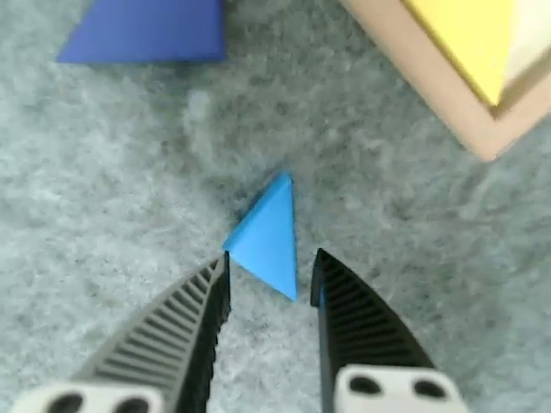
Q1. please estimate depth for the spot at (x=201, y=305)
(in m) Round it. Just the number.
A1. 0.10

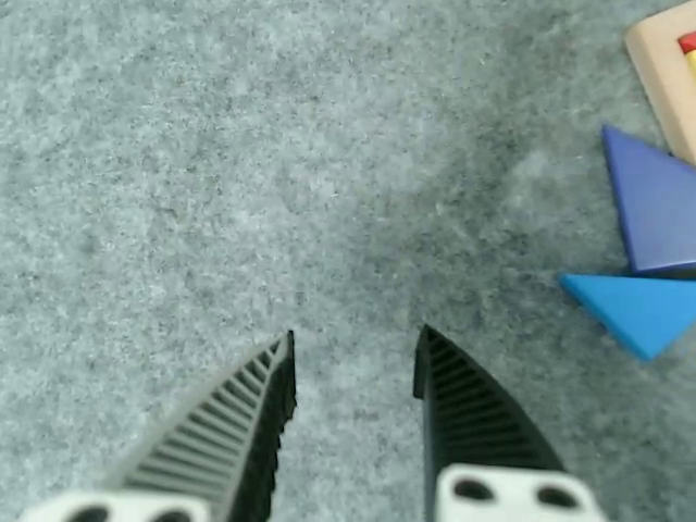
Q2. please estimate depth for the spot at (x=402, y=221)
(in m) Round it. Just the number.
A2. 0.15

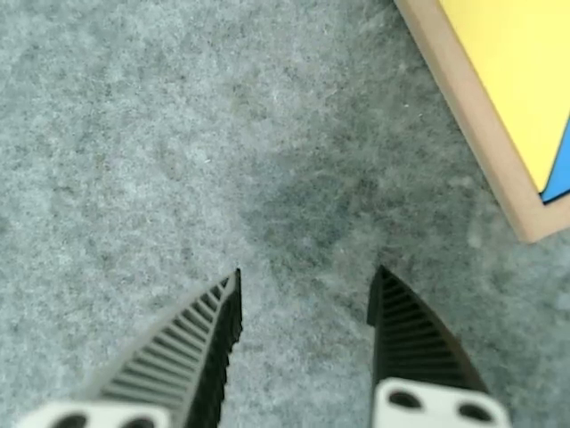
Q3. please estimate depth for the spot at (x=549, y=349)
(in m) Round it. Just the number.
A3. 0.13

